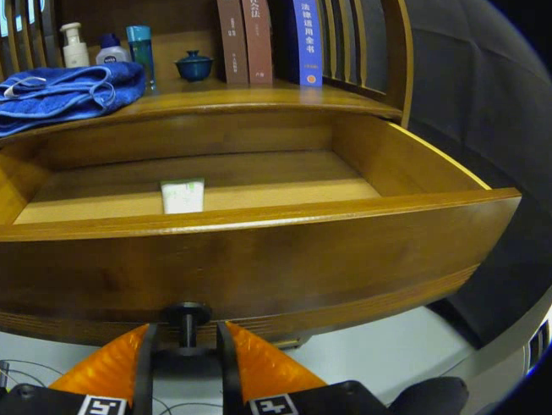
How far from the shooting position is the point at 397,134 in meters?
0.296

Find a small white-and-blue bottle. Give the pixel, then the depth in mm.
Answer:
(112, 51), 346 mm

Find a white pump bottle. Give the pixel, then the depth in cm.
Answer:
(74, 45), 29.8 cm

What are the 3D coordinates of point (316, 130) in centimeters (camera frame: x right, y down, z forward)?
(7.1, -14.0, 43.0)

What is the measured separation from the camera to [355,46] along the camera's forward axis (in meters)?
0.354

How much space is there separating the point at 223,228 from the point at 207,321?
66 mm

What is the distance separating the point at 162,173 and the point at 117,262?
0.277 metres

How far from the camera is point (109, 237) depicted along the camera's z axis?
96 millimetres

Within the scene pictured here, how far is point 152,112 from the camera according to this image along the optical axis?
0.794 feet

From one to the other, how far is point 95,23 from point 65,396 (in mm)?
670

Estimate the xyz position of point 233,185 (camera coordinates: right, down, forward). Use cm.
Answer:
(-5.1, -3.1, 33.5)

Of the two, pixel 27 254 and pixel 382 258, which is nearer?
pixel 27 254

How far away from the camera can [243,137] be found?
0.404 metres

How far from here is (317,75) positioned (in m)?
0.416

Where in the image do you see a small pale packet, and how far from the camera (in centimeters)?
(183,196), 28.8 centimeters

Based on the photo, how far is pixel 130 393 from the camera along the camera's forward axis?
0.062 meters

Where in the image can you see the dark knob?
(188, 318)

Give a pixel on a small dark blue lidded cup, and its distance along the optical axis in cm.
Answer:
(193, 65), 40.2 cm

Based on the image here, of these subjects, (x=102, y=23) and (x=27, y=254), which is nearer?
(x=27, y=254)

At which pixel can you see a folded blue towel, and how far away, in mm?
(65,96), 205 mm

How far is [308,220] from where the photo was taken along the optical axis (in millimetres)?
116

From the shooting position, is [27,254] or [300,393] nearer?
[300,393]

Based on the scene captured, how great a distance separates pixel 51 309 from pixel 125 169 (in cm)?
29.8
